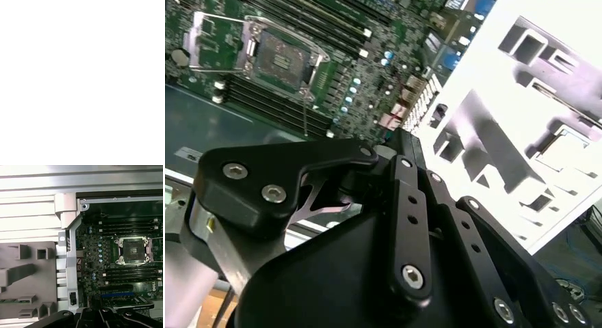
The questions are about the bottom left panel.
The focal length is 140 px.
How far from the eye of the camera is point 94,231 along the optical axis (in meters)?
0.364

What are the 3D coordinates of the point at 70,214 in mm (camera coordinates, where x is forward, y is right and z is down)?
(218, -17, -51)

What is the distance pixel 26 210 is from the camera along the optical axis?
389mm

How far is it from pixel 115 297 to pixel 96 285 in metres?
0.057

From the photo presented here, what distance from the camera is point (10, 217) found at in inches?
15.31

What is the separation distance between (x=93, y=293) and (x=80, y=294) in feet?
0.179

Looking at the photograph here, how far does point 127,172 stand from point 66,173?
179 mm

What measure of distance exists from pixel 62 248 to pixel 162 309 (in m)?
0.318

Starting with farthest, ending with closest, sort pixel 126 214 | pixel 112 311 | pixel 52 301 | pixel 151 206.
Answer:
1. pixel 52 301
2. pixel 126 214
3. pixel 151 206
4. pixel 112 311

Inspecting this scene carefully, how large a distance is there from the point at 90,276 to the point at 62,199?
21.9cm

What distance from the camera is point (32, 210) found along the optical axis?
0.388 metres

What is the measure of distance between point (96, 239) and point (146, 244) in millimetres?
138

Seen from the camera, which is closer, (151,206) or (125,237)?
(151,206)

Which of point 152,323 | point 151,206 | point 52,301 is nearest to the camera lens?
point 152,323

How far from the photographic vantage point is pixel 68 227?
0.729ft

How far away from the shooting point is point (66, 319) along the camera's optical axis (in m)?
0.105

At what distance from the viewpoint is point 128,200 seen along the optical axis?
21.6 centimetres

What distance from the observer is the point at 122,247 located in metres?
0.359

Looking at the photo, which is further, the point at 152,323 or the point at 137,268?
the point at 137,268

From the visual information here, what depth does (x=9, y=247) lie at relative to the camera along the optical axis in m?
0.351

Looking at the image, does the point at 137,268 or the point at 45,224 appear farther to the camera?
the point at 45,224

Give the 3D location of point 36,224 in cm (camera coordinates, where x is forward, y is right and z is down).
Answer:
(38.7, -12.7, -6.3)

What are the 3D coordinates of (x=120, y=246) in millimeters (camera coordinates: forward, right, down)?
(360, 106, 0)
